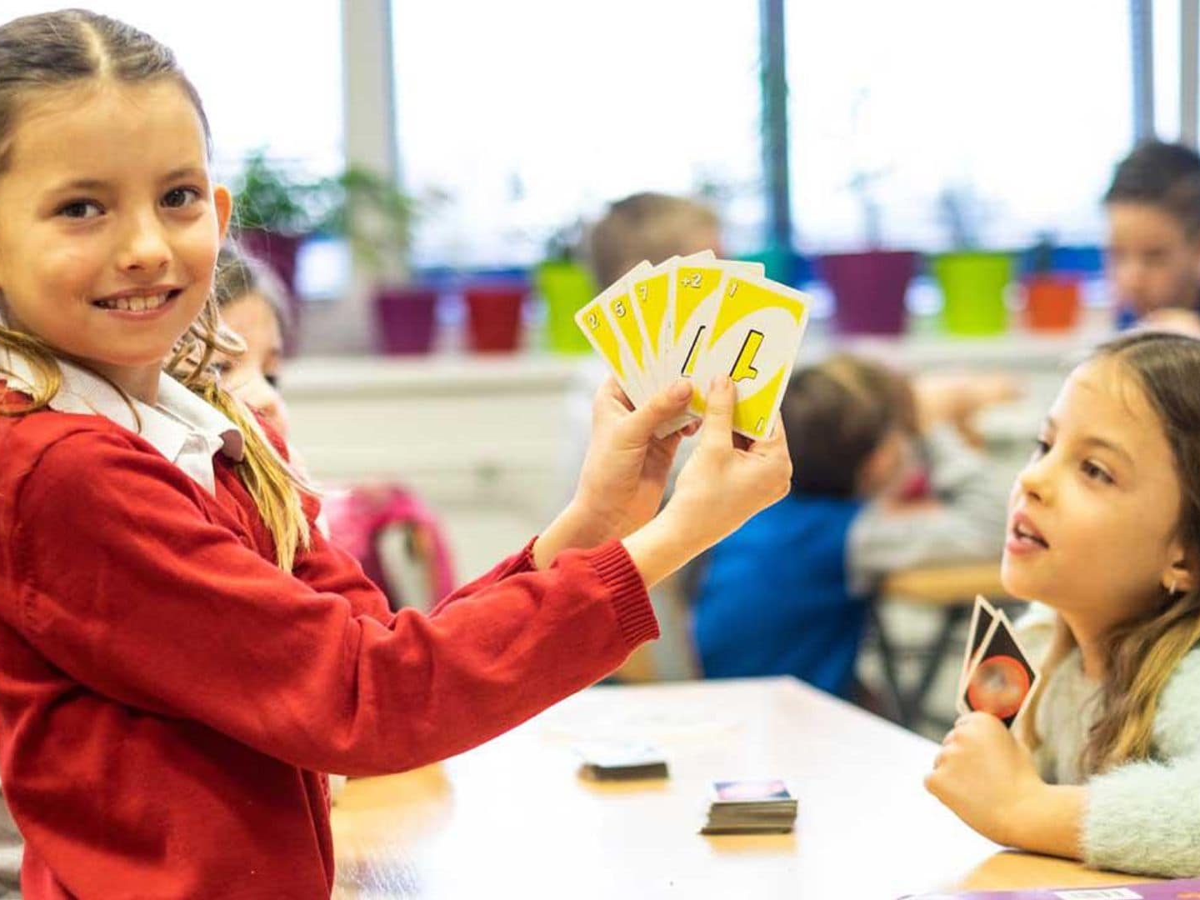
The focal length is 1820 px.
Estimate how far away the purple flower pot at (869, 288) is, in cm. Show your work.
Endpoints: (819, 271), (918, 271)
Real span ≈ 29.1 cm
Span in pixels = 918 - 819 = 99 px
Distance = focal length × real span / span in pixels = 1820 × 29.1 / 99 = 535.0 cm
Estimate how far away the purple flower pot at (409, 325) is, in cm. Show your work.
Endpoints: (406, 286), (406, 356)
Real span ≈ 20.0 cm
Span in pixels = 356 - 286 = 70 px
Distance = focal length × real span / span in pixels = 1820 × 20.0 / 70 = 520.0 cm
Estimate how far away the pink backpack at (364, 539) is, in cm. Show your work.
Endpoints: (334, 489), (438, 602)
Real span ≈ 30.1 cm
Span in pixels = √((438 - 334)² + (602 - 489)²) = 154 px
Distance = focal length × real span / span in pixels = 1820 × 30.1 / 154 = 355.7 cm
